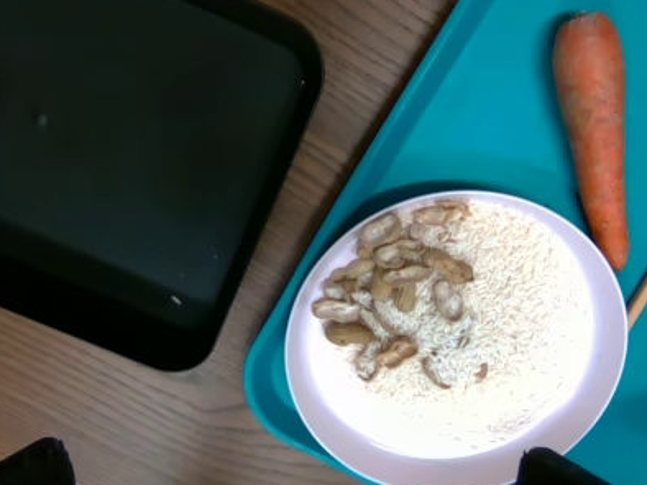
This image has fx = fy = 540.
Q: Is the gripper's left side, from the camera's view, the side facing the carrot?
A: no
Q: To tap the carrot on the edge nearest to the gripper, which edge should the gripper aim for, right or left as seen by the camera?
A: left
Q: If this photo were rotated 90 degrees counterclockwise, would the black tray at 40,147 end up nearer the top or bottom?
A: bottom
